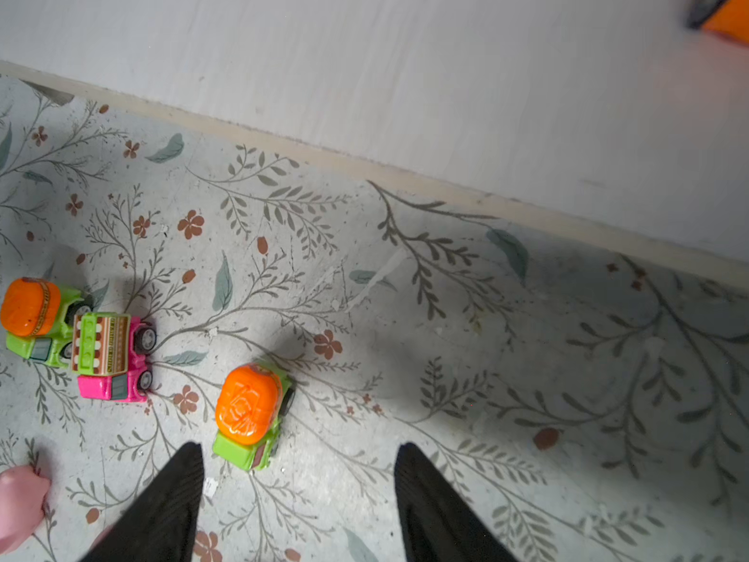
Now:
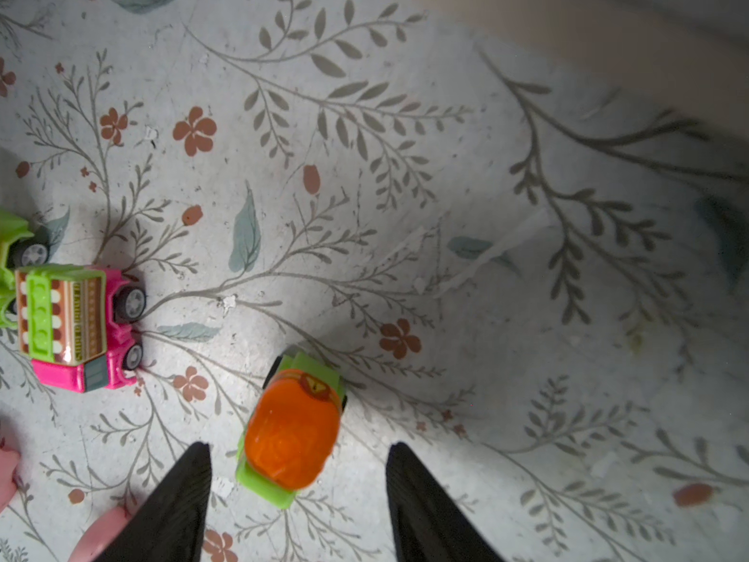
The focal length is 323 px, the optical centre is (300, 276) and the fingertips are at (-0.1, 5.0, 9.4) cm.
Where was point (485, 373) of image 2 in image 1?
[387, 362]
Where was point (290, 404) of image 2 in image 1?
[243, 379]
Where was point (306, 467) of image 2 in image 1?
[255, 421]
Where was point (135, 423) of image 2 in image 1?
[144, 439]
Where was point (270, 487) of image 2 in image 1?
[235, 450]
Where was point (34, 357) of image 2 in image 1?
[80, 373]
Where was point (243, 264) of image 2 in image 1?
[222, 304]
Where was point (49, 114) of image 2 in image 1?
[101, 223]
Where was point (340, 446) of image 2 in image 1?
[295, 435]
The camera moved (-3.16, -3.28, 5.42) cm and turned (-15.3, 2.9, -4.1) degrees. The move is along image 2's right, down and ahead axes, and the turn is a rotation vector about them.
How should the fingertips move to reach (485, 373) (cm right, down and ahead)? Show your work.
In image 1: (387, 362)
Lens distortion: small
Without the rotation = (387, 362) rotated by (15.3, -2.9, 4.1) degrees = (364, 278)
Shift in x = 364 - 485 = -121 px
Pixels from centre = 364 - 300 = 64 px
Depth = (focal length · move right - pixels from centre · move ahead) / shift = (323 · (-3.16) - 64 · 5.42) / (-121) = (-1020.68 - 346.88) / (-121) = -1367.56 / (-121) = 11.3 cm
Right of the camera ≈ 6.5 cm
Down from the camera ≈ 3.2 cm
From the fingertips = (right, down, depth) - fingertips = (6.5, 3.2, 11.3) - (-0.1, 5.0, 9.4) = (6.6, -1.8, 1.9) cm
Between the fingers? no
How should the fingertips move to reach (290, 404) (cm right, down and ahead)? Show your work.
In image 1: (243, 379)
Lens distortion: small
Without the rotation = (243, 379) rotated by (15.3, -2.9, 4.1) degrees = (225, 285)
Shift in y = 285 - 404 = -119 px
Pixels from centre = 285 - 276 = 9 px
Depth = (focal length · move down - pixels from centre · move ahead) / shift = (323 · (-3.28) - 9 · 5.42) / (-119) = (-1059.44 - 48.78) / (-119) = -1108.22 / (-119) = 9.3 cm
Right of the camera ≈ -0.3 cm
Down from the camera ≈ 3.5 cm
From the fingertips = (right, down, depth) - fingertips = (-0.3, 3.5, 9.3) - (-0.1, 5.0, 9.4) = (-0.2, -1.5, -0.1) cm
Between the fingers? maybe
